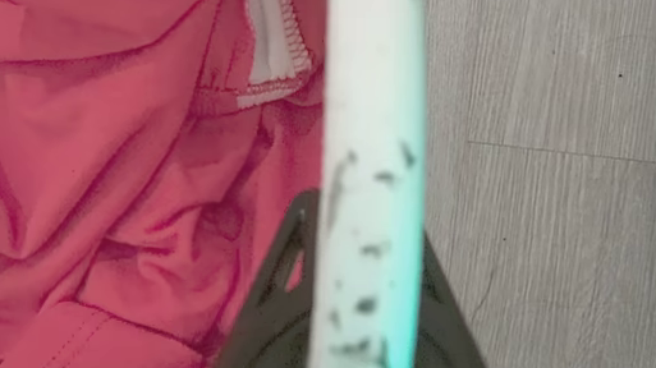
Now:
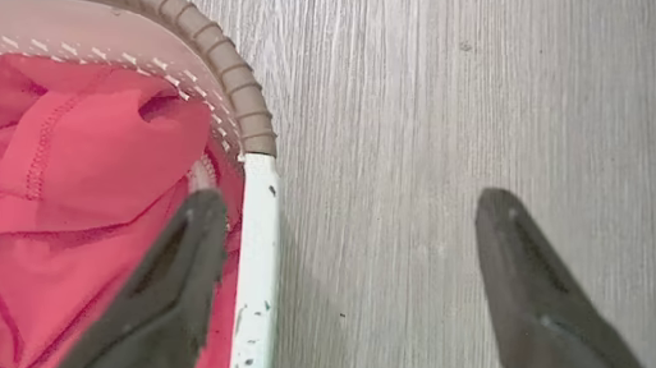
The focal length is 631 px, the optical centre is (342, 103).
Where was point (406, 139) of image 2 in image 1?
out of view
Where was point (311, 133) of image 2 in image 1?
out of view
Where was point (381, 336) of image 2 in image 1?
out of view
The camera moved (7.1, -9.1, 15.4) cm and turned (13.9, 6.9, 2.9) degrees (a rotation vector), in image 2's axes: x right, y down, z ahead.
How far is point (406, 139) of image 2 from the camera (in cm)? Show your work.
Match in image 1: out of view, so can't triangulate
Depth ≈ 35.1 cm
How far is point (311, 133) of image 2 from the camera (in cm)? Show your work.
Match in image 1: out of view, so can't triangulate
Depth ≈ 35.4 cm
